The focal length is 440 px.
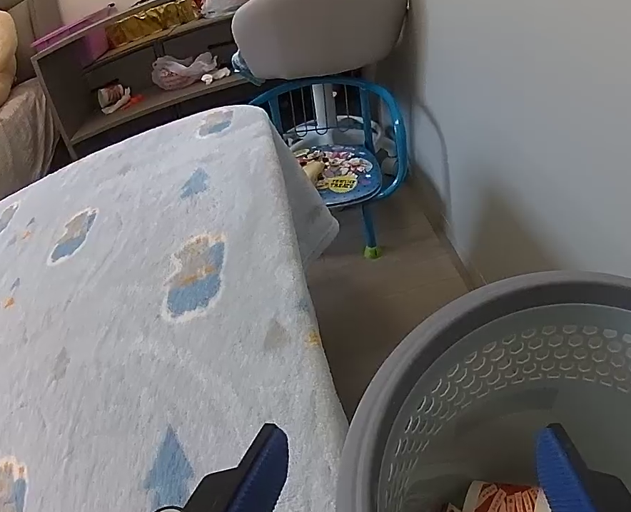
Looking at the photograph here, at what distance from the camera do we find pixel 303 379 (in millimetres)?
238

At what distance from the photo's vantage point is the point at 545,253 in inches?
21.08

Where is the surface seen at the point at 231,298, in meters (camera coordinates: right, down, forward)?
(-0.058, 0.028, 0.299)

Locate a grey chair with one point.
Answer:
(317, 23)

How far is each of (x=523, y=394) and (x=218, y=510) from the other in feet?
0.877

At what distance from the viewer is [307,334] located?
263mm

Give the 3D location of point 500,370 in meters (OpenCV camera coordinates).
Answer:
(0.118, 0.073, 0.257)

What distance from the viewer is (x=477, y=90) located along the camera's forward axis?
634mm

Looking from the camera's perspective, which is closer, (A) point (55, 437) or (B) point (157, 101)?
(A) point (55, 437)

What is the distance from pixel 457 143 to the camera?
77.8 cm

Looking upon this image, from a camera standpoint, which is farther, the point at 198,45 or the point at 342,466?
the point at 198,45

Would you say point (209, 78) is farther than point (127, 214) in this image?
Yes

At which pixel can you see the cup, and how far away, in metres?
[506,511], 0.293 metres

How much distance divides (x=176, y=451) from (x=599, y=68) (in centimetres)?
47.5

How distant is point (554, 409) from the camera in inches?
11.15

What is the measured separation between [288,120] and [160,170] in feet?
2.377

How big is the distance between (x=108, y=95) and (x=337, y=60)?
2.939ft

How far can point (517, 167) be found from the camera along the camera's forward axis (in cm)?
56.6

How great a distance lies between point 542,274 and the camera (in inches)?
9.08
